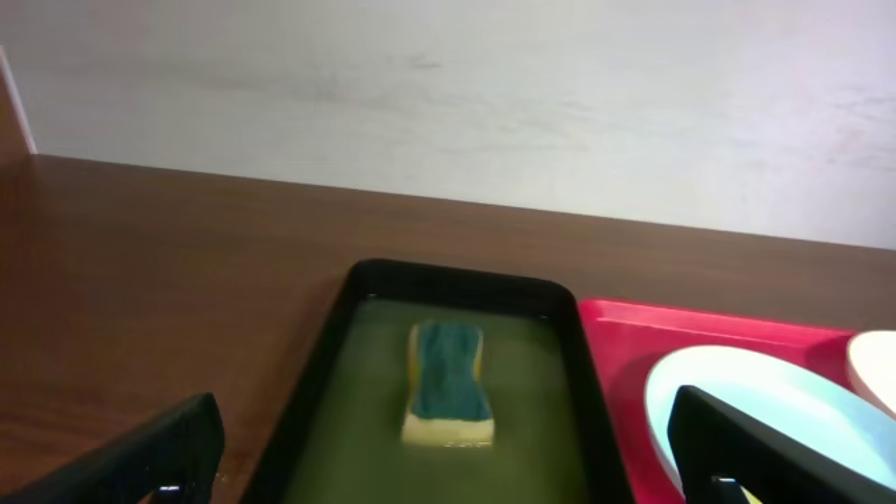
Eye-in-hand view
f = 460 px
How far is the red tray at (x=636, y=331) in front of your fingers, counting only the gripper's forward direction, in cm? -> 26.5 centimeters
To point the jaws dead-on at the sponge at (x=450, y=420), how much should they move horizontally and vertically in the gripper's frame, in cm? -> 0.1 centimeters right / 13.9 centimeters down
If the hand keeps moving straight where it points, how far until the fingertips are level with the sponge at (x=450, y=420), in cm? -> 13.1 centimeters
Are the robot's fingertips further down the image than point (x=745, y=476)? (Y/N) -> N
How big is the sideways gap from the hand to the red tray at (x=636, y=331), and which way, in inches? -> 6.6 inches right
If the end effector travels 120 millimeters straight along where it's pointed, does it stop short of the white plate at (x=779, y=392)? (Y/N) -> Y
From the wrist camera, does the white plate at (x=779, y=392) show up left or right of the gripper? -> right
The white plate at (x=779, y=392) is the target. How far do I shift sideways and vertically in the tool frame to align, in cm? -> 25.8 centimeters right / 18.0 centimeters down
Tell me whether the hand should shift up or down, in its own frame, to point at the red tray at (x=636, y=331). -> down
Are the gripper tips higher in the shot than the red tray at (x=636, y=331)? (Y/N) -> N
